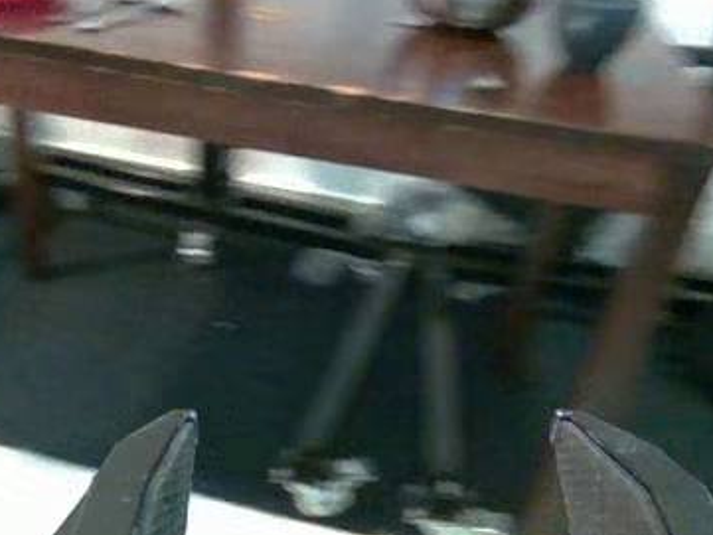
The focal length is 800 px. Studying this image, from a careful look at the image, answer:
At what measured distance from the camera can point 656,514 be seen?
0.277 ft

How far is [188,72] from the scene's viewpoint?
694mm

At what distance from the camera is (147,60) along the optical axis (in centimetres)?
69.6

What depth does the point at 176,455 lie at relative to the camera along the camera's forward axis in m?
0.095

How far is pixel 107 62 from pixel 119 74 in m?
0.015

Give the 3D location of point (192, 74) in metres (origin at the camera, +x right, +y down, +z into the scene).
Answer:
(-0.142, -0.166, 0.695)

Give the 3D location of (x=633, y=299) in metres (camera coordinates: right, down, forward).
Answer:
(0.248, 0.029, 0.749)

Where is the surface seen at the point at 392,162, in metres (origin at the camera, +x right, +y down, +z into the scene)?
(0.029, -0.089, 0.699)

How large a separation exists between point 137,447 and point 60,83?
0.693 meters

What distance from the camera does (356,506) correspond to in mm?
1177

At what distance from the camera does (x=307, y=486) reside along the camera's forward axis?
1.113 m

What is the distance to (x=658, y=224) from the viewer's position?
27.94 inches

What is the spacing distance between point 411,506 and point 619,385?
403 mm

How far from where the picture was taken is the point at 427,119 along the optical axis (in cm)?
68.7

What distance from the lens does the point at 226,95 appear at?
0.699 meters

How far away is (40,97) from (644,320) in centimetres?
59.0
